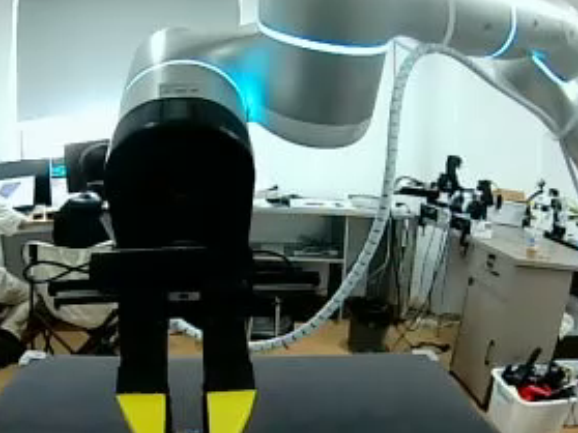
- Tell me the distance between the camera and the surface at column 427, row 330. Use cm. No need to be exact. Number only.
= 277
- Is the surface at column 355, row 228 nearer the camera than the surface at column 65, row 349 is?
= nope
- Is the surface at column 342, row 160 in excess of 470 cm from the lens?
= nope
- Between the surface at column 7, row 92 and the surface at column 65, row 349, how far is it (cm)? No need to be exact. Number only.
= 207
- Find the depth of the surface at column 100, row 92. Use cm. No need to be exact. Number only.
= 282
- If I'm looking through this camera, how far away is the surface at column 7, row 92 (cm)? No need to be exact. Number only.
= 273
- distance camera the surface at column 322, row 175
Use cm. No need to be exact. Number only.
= 303
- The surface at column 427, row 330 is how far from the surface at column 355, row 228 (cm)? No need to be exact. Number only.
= 83
